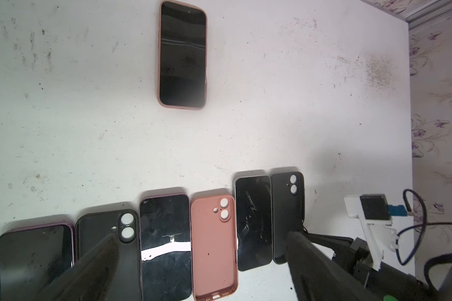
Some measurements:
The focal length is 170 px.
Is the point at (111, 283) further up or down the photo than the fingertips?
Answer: Down.
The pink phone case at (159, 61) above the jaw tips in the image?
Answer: Yes.
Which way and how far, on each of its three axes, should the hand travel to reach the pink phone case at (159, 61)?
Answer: Left by 6.2 cm, up by 7.8 cm, forward by 21.7 cm.
